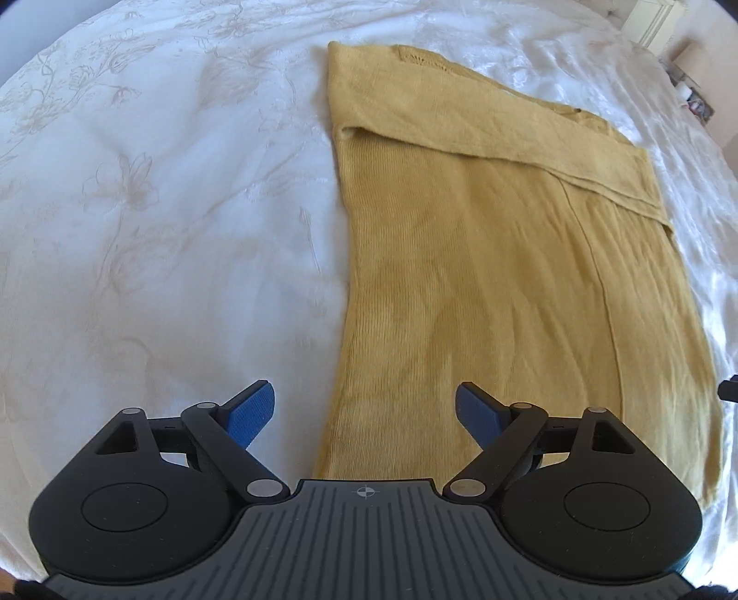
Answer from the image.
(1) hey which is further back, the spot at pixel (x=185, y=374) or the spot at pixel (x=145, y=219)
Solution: spot at pixel (x=145, y=219)
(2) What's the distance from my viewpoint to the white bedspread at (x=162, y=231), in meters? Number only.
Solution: 0.189
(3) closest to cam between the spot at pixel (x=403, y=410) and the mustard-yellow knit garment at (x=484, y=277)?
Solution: spot at pixel (x=403, y=410)
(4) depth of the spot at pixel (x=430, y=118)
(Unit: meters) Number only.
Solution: 0.269
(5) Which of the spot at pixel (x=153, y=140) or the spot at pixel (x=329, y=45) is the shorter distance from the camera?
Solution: spot at pixel (x=153, y=140)
